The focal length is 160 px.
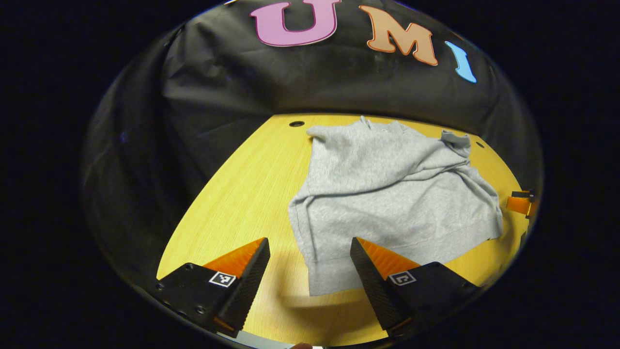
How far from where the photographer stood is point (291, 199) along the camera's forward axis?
9.33 inches

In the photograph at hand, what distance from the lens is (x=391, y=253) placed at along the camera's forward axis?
10.0 centimetres

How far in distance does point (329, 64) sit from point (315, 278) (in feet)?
2.048

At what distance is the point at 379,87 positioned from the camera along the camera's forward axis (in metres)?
0.438

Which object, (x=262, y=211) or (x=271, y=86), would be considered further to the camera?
(x=271, y=86)

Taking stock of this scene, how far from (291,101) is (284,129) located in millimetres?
162

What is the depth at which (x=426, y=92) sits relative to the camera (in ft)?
1.317

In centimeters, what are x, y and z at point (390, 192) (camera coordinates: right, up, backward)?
(13.5, -3.0, -23.4)

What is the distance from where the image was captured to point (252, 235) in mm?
206

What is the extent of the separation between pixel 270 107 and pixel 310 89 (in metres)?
0.184

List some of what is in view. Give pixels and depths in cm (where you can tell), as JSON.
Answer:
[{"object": "folded cuff", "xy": [456, 140]}, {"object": "yellow worktop", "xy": [242, 194], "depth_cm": 27.5}, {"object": "black cloth wall", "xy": [290, 82], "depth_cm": 45.9}]

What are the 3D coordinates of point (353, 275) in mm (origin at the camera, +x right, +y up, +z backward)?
(51, -132, -144)

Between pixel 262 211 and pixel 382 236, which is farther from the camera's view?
pixel 262 211

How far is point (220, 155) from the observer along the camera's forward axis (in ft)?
2.092

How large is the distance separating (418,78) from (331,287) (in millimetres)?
742

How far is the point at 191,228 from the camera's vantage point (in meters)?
0.212

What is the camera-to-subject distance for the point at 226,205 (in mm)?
255

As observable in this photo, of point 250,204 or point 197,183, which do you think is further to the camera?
point 197,183
